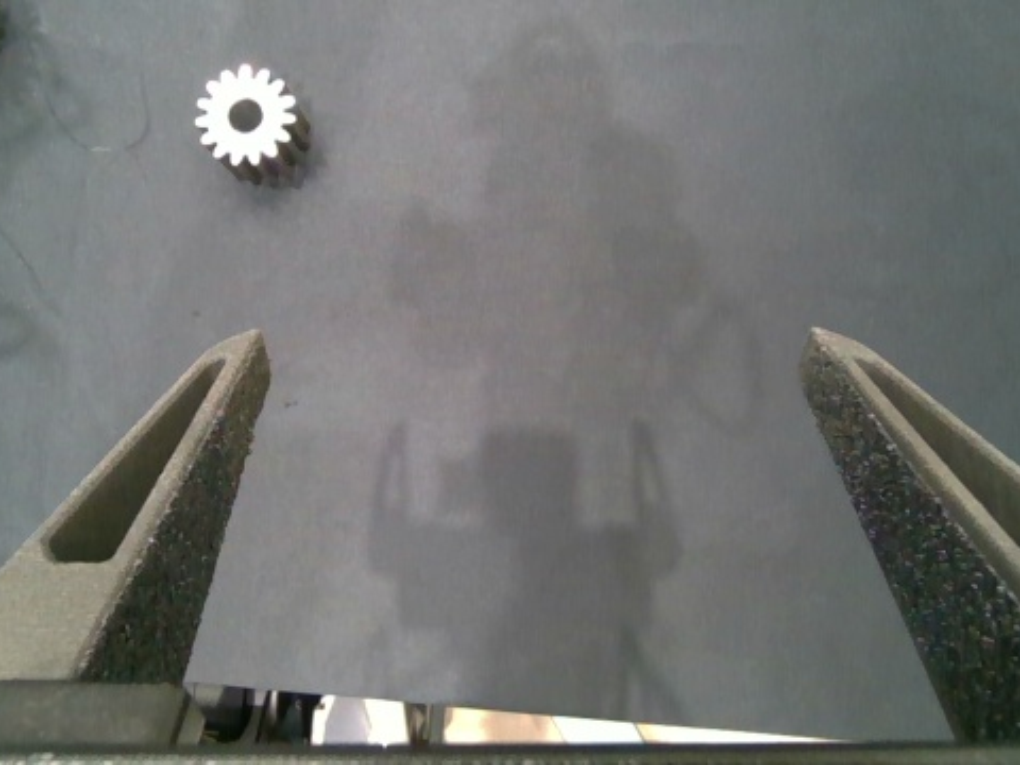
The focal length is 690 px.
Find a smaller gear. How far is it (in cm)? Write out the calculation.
Pixel: (256, 128)
Edge pixels: (218, 158), (291, 96)
Apparent size = √((291 - 218)² + (158 - 96)²) = 96 px
Physical size ≈ 4.0 cm
Depth = focal length · physical size / apparent size = 690 · 4.0 / 96 = 28.8 cm
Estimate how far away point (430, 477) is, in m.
0.300
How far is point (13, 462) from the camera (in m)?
0.305
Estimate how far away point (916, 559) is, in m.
0.091
